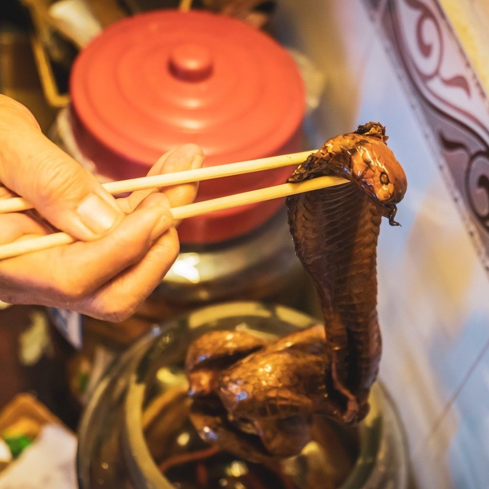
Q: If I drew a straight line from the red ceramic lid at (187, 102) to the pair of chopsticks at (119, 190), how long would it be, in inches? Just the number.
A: 9.4
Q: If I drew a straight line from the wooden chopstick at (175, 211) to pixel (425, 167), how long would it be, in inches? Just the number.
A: 9.2
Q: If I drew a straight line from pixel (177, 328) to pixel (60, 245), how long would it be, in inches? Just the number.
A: 7.9
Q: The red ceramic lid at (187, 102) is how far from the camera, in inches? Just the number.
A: 26.8
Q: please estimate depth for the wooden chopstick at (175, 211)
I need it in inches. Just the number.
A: 17.6
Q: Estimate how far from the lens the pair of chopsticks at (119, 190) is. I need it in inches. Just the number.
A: 17.9
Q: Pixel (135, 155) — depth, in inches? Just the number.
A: 25.8
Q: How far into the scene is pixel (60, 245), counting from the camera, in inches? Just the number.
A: 17.5
